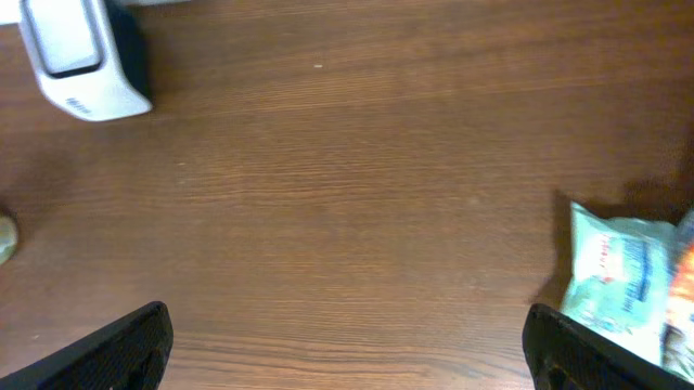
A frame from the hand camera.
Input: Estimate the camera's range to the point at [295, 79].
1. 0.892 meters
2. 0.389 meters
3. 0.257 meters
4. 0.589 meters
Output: 2
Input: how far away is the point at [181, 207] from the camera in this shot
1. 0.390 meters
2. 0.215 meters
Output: 1
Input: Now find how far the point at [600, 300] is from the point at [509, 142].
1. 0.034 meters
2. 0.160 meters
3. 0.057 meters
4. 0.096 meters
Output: 2
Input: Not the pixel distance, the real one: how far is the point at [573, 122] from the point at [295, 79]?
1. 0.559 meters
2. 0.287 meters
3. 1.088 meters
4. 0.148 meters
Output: 2
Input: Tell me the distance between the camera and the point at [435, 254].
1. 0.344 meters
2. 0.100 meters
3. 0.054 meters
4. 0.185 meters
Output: 1
